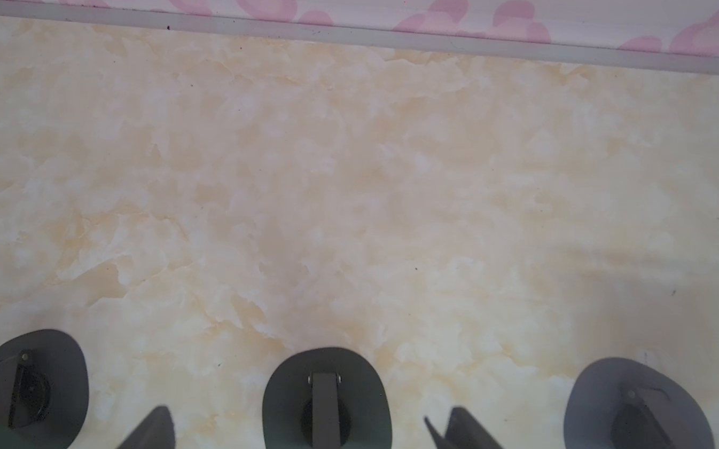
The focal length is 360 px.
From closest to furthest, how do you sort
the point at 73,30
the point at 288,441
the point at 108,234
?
the point at 288,441 → the point at 108,234 → the point at 73,30

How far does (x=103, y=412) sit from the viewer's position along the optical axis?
0.720 feet

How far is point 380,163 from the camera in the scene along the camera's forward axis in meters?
0.29

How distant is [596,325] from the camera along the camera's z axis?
267mm

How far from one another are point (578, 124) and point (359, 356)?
9.45 inches

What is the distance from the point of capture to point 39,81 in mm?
283

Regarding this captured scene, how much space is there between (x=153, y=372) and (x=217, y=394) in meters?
0.05

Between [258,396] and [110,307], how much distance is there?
0.408 feet

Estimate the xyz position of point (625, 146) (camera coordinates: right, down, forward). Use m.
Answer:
(0.199, -0.056, 0.308)

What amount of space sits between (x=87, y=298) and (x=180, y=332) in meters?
0.08

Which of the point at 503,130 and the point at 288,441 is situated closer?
the point at 288,441

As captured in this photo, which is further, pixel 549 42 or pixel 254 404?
pixel 549 42

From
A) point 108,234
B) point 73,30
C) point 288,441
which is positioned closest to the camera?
point 288,441

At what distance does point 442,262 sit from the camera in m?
0.27

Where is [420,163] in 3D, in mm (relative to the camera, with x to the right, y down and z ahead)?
(45, -45, 290)

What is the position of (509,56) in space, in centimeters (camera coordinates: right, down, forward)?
(12.5, -13.5, 33.1)

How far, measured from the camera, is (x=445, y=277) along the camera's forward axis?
26.6 centimetres

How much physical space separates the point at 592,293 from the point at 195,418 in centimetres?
28.1

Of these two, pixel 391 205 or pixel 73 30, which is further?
pixel 73 30

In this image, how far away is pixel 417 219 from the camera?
277mm

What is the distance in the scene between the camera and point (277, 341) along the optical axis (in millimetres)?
243

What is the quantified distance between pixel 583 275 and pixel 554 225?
3.7cm

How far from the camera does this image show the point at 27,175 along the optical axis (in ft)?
0.85
